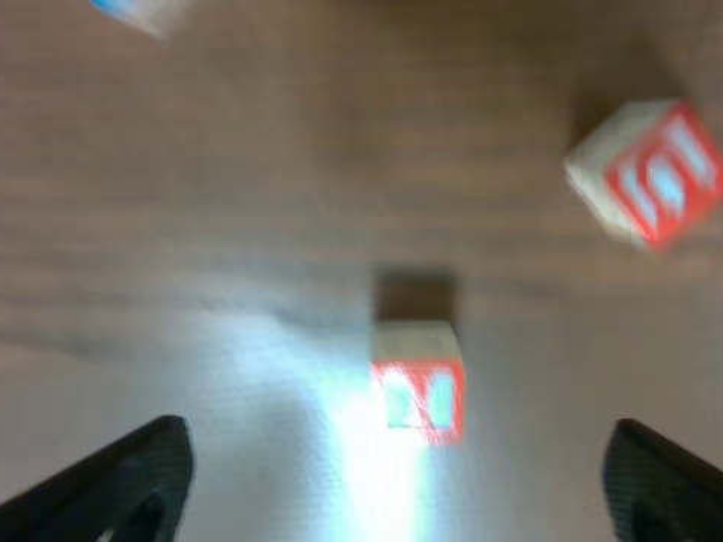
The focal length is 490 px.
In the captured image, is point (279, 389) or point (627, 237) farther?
point (279, 389)

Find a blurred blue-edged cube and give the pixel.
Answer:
[134,11]

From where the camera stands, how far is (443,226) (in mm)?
172

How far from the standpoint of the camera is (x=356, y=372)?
7.45 inches

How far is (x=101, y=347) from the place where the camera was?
190 mm

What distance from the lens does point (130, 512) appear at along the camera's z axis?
80 mm

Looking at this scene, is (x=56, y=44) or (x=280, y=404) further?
(x=280, y=404)

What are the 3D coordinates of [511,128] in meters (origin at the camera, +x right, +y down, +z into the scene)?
(0.050, -0.048, 0.161)

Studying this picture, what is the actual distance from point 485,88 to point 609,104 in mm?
42

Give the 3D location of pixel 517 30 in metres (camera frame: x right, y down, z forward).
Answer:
(0.050, -0.077, 0.153)

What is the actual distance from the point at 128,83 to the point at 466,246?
124 mm

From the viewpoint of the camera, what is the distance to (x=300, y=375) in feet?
0.625

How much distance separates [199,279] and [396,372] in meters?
0.080

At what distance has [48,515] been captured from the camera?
62 mm

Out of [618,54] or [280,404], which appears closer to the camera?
[618,54]

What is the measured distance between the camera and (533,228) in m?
0.171

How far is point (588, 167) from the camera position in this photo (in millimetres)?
147

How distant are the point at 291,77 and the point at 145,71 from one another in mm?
47
